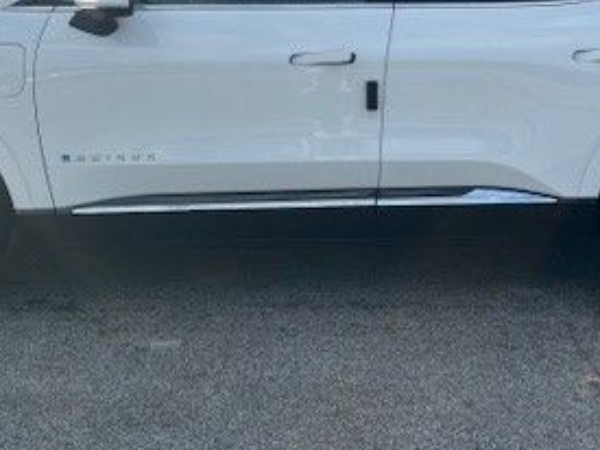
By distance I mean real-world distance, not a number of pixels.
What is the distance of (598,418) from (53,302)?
7.51ft

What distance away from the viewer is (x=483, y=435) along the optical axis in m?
3.44

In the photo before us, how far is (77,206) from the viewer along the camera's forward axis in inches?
168

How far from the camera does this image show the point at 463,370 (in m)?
3.91

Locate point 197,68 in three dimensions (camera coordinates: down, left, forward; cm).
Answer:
(-58, 38, 407)

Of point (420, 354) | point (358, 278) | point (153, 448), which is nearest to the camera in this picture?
point (153, 448)

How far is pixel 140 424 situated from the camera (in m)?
3.58

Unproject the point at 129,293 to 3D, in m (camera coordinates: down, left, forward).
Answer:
(0.29, 0.71, 4.71)

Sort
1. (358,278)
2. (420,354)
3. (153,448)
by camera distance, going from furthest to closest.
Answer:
(358,278) > (420,354) > (153,448)

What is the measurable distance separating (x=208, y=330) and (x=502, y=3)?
1.70 metres

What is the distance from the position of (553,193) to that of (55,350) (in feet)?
6.52

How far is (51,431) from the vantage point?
3.55m

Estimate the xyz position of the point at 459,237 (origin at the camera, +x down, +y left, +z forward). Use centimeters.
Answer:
(5, -64, 436)

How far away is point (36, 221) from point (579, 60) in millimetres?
2181

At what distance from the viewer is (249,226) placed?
167 inches

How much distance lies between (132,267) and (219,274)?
0.41 m

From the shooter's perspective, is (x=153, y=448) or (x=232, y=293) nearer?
(x=153, y=448)

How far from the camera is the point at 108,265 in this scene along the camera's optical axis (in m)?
5.06

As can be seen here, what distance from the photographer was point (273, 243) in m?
4.33

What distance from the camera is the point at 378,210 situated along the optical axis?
13.9ft

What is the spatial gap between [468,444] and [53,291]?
2111 millimetres

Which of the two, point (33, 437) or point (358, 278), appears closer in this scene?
point (33, 437)

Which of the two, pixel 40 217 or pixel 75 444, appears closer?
pixel 75 444
